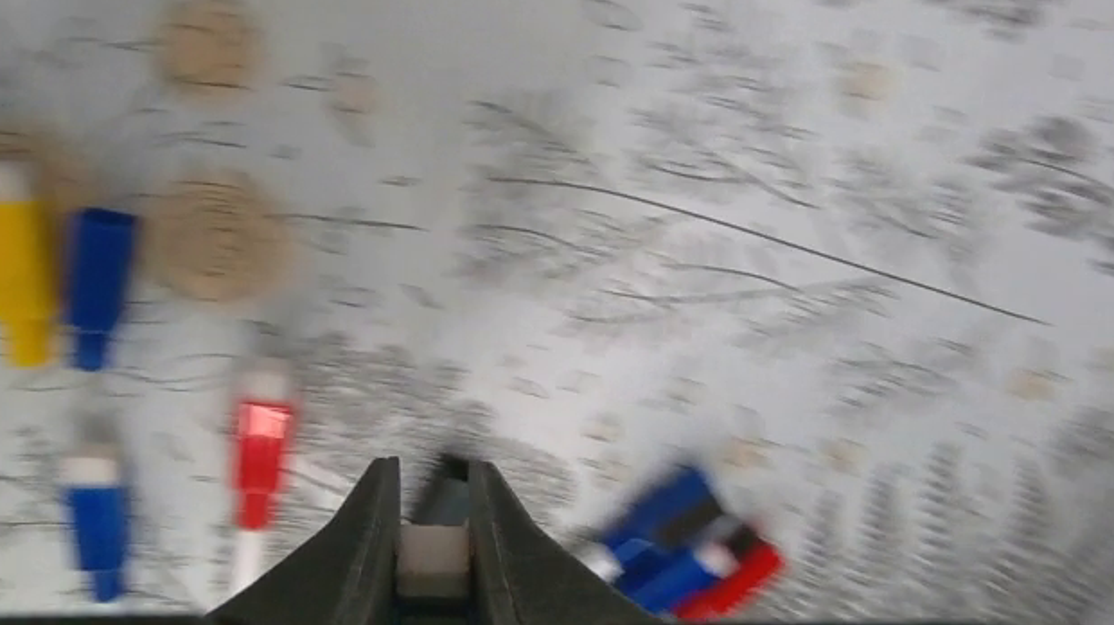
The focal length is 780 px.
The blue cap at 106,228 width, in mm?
~11 mm.
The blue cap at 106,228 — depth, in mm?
~152 mm.
